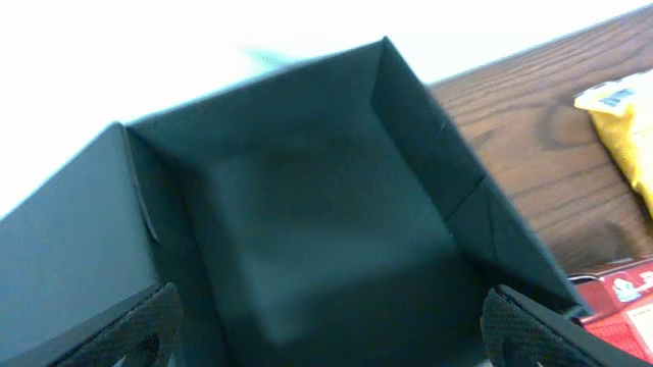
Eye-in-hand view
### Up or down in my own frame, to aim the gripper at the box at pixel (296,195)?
In the gripper's own frame, the vertical direction toward the box at pixel (296,195) is down.

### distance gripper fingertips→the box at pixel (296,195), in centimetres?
From the end effector fingertips to the box at pixel (296,195) it is 17.2 cm.

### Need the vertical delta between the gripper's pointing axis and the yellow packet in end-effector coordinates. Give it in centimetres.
Looking through the wrist camera, the vertical separation between the gripper's forward line and the yellow packet is 1.3 cm up.

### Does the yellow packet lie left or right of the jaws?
Relative to my fingers, the yellow packet is on my right.

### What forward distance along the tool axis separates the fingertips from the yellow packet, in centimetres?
To be level with the yellow packet, the gripper must still advance 20.6 cm.

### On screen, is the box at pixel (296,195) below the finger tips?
No.

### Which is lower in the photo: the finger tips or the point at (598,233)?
The finger tips are lower in the photo.

